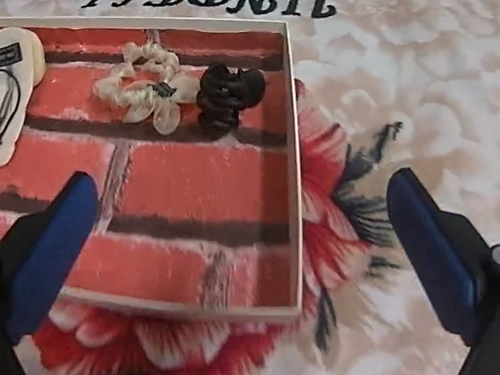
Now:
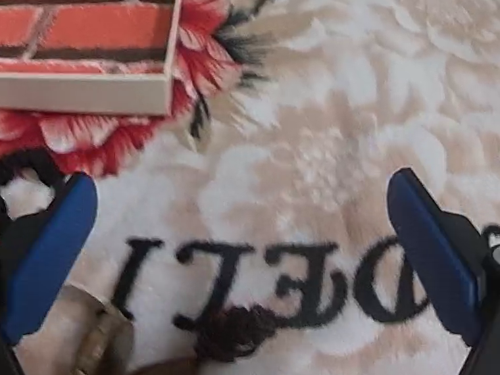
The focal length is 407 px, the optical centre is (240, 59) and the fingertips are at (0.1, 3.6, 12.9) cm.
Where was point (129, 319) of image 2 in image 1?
out of view
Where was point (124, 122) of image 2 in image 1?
[237, 331]
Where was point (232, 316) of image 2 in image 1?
out of view
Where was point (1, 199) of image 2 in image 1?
out of view
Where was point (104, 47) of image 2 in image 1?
[202, 218]
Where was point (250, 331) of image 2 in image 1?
out of view
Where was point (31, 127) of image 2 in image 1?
[124, 332]
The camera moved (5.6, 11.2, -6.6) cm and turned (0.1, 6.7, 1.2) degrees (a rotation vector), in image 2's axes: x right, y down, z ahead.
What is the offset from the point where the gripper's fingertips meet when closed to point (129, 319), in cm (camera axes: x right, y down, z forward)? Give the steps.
Same point in image 1: out of view, so can't triangulate
Estimated depth ≈ 15.7 cm
Right of the camera ≈ -5.2 cm
Down from the camera ≈ 12.2 cm
From the fingertips = (right, down, depth) - fingertips = (-5.2, 12.2, 15.7) - (0.1, 3.6, 12.9) = (-5.3, 8.6, 2.8) cm
Would closing now pinch that exact spot? no
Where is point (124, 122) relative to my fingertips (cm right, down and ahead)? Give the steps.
Same point in image 1: (237, 331)
Lens distortion: too large to triangulate
Estimated depth ≈ 25.5 cm
Right of the camera ≈ -7.6 cm
Down from the camera ≈ 4.1 cm
From the fingertips = (right, down, depth) - fingertips = (-7.6, 4.1, 25.5) - (0.1, 3.6, 12.9) = (-7.7, 0.5, 12.6) cm
Would closing now pinch that exact spot? no
